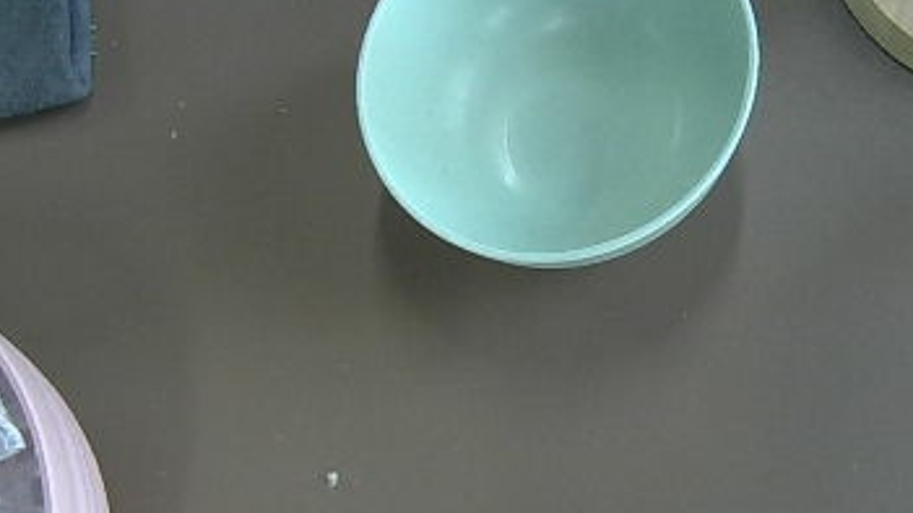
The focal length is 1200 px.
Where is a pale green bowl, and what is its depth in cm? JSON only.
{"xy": [560, 53], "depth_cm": 44.6}
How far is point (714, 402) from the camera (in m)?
0.42
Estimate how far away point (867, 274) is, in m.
0.42
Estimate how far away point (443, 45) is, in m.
0.43
